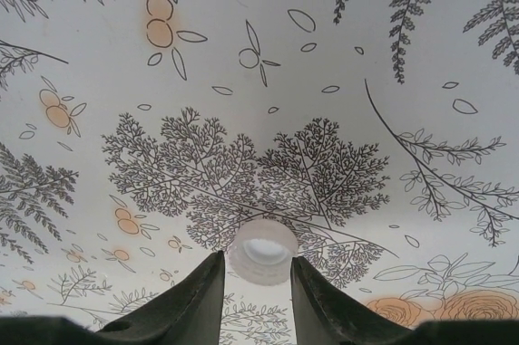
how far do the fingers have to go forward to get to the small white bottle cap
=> About 1.4 cm
